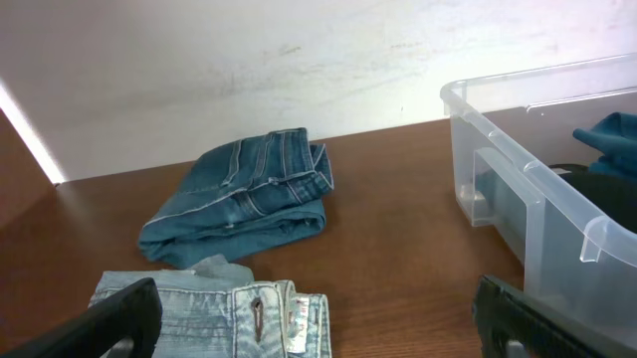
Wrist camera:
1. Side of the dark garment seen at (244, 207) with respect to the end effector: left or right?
The dark garment seen at (244, 207)? left.
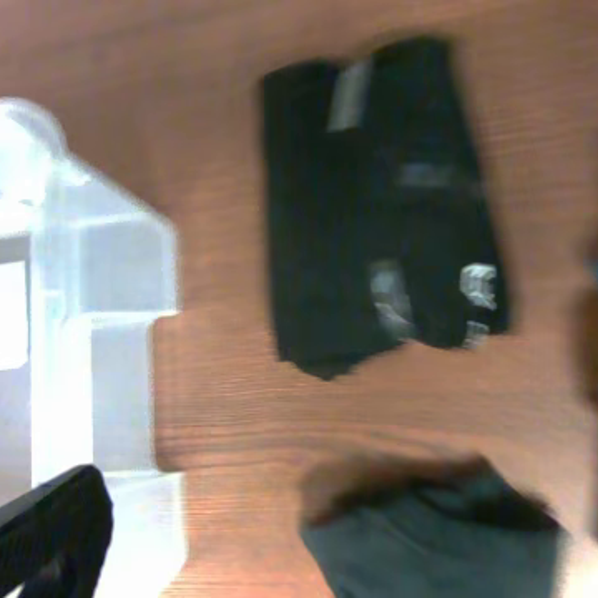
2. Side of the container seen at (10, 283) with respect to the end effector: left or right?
The container seen at (10, 283)? left.
